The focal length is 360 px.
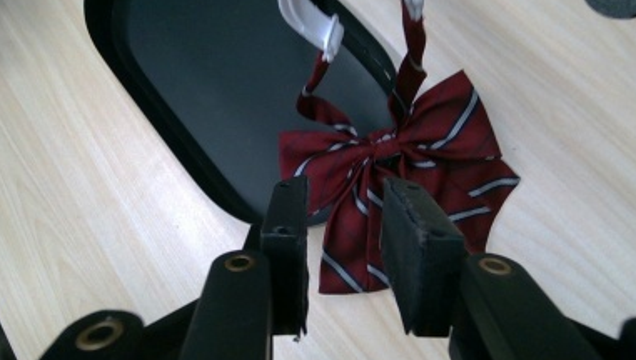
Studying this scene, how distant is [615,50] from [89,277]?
41.1 centimetres

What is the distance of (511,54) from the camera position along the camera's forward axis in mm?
253

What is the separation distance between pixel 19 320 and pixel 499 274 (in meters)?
0.36

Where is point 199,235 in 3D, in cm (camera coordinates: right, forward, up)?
(-8.9, 27.0, -4.2)

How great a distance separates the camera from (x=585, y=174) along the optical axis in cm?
23.4

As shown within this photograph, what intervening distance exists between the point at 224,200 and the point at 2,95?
0.798 ft

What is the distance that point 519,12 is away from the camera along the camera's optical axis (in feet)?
0.84

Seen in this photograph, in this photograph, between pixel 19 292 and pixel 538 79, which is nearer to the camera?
pixel 538 79

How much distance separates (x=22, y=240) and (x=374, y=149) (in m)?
0.30

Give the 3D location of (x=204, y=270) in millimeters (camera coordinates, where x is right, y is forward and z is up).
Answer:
(-84, 266, -67)

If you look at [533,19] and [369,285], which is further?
[533,19]

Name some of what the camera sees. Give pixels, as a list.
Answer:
- strap (311,20)
- bow tie (448,135)

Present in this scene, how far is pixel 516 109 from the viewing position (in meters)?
0.25

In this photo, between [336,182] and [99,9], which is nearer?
[336,182]

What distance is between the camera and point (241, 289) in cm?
6.2

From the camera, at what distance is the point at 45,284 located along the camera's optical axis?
28.5 centimetres

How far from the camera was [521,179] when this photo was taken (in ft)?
0.79

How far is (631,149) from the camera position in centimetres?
23.2
